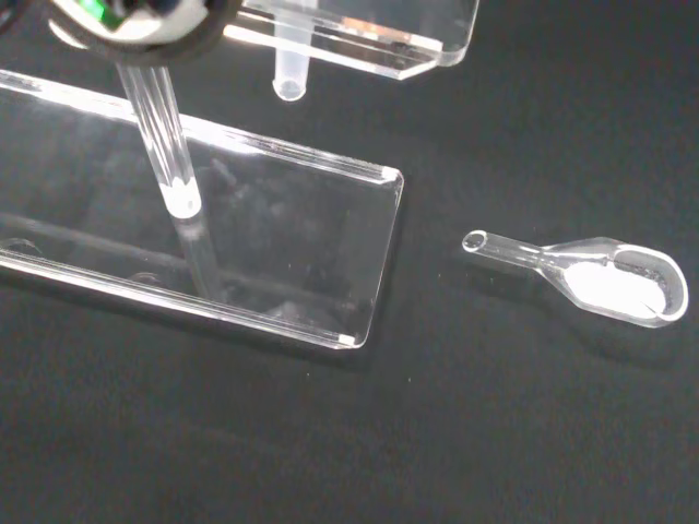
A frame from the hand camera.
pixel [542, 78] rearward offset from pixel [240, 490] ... 10 cm.
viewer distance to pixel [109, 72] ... 35 cm.
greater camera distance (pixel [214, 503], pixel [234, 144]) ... Pixel [234, 144].
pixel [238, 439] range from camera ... 28 cm.
